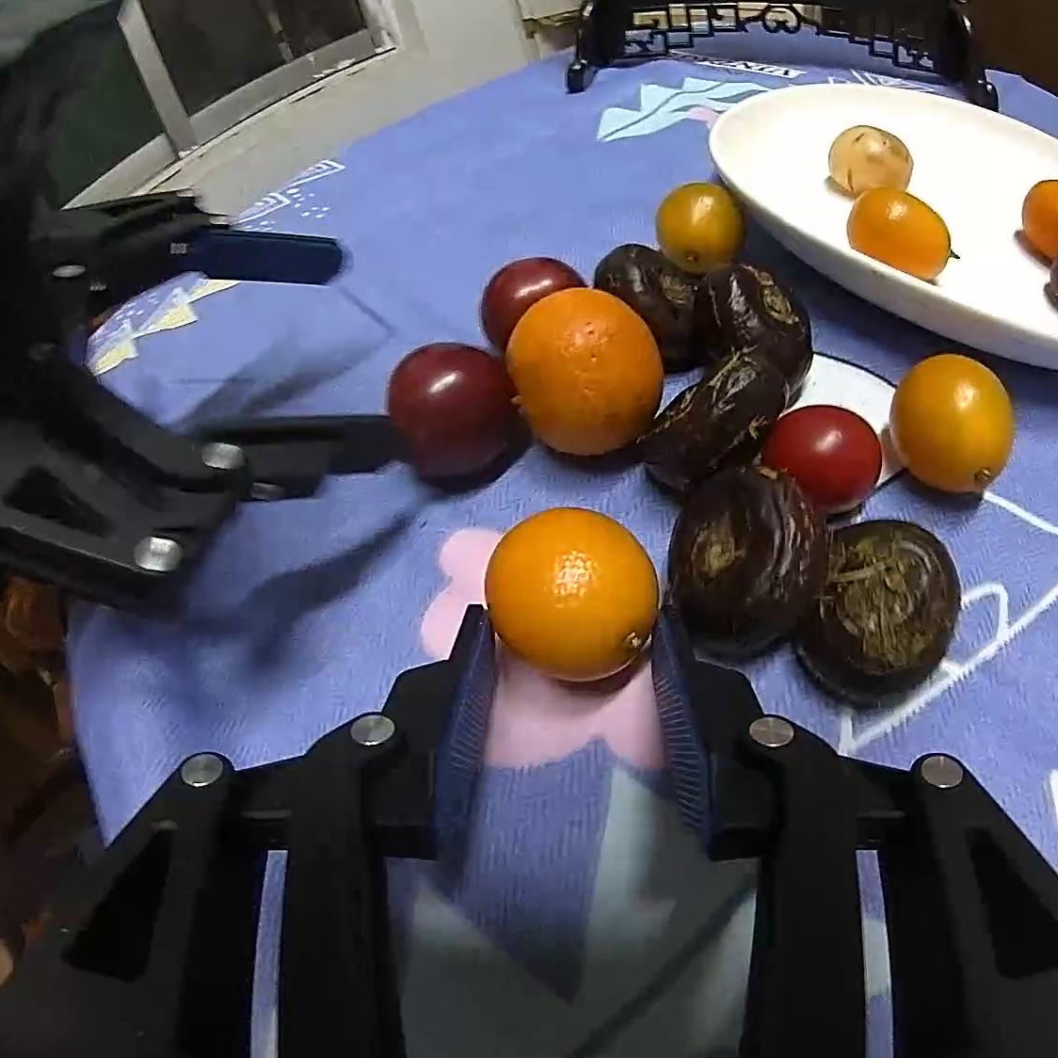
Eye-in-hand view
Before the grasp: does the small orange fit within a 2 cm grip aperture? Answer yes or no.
no

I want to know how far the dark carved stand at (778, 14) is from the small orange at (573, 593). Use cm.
55.9 cm

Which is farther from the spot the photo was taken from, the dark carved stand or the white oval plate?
the dark carved stand

